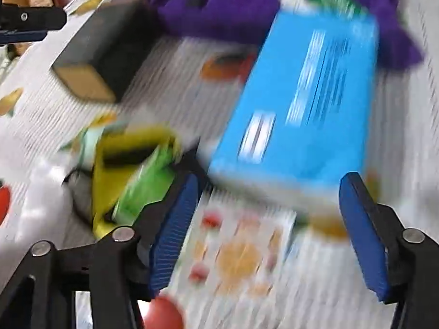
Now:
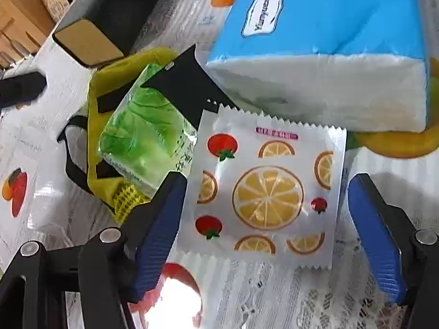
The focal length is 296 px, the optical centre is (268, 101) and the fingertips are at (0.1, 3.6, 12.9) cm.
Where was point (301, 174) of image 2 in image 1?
[264, 247]
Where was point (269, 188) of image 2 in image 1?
[242, 254]
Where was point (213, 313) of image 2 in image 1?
out of view
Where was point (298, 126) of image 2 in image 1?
[262, 210]
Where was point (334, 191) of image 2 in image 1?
[280, 259]
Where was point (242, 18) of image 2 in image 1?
[240, 135]
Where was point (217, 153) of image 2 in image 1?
[208, 225]
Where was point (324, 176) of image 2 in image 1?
[275, 249]
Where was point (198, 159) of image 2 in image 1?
[194, 228]
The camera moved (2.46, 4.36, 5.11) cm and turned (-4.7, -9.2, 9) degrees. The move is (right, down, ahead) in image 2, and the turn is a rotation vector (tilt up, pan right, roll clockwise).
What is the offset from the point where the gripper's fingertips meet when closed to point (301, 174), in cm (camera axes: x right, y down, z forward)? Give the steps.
In image 1: (264, 247)
Lens distortion: too large to triangulate
Estimated depth ≈ 12.3 cm
Right of the camera = (x - centre x) · depth / focal length = (301 - 268) · 12.3 / 296 = 1.4 cm
Down from the camera = (y - centre y) · depth / focal length = (174 - 101) · 12.3 / 296 = 3.0 cm
From the fingertips = (right, down, depth) - fingertips = (1.4, 3.0, 12.3) - (0.1, 3.6, 12.9) = (1.3, -0.6, -0.6) cm
Would the fingertips close on that exact spot? yes
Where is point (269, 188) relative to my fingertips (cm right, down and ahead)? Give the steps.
In image 1: (242, 254)
Lens distortion: significant, but it mostly cancels in the depth
Without the rotation = (242, 254) rotated by (4.7, 9.2, -9) degrees = (311, 224)
Disparity in x = 311 - 269 = 42 px
Pixels from centre = 311 - 268 = 43 px
Depth = (focal length · move right - pixels from centre · move ahead) / disparity = (296 · 2.46 - 43 · 5.11) / 42 = (728.16 - 219.73) / 42 = 508.43 / 42 = 12.1 cm
Right of the camera = (x - centre x) · depth / focal length = (269 - 268) · 12.1 / 296 = 0.0 cm
Down from the camera = (y - centre y) · depth / focal length = (188 - 101) · 12.1 / 296 = 3.6 cm
From the fingertips = (right, down, depth) - fingertips = (0.0, 3.6, 12.1) - (0.1, 3.6, 12.9) = (-0.1, 0.0, -0.8) cm
Would the fingertips close on that exact spot? yes
